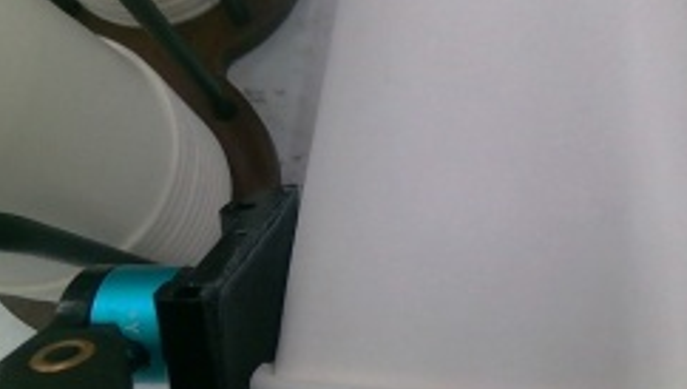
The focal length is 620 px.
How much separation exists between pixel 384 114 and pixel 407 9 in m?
0.014

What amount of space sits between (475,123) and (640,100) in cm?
1.9

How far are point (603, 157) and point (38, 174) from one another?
11.5 centimetres

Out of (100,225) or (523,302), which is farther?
(100,225)

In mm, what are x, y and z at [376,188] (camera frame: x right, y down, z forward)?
(4, -1, 70)

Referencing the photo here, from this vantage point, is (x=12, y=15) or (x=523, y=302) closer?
(x=523, y=302)

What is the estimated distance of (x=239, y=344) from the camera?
0.264 ft

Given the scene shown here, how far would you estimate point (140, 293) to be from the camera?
0.262ft

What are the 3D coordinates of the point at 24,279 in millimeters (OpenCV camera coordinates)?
(-79, 22, 166)

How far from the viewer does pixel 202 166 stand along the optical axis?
0.652 feet

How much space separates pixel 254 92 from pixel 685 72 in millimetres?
193

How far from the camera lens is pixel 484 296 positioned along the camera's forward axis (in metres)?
0.062

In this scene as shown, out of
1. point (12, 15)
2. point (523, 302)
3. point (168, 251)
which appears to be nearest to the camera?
point (523, 302)

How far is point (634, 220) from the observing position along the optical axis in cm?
6.1

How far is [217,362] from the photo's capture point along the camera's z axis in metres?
0.077

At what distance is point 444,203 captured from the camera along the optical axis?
0.066 meters

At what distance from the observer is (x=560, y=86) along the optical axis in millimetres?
67

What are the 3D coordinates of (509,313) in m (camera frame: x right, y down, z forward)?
(0.017, 0.012, 0.061)

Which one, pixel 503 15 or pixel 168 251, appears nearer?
pixel 503 15

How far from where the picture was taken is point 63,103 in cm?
13.9

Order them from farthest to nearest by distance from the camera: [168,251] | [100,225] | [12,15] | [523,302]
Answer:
[168,251] > [100,225] > [12,15] > [523,302]

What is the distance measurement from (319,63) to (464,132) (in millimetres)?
184
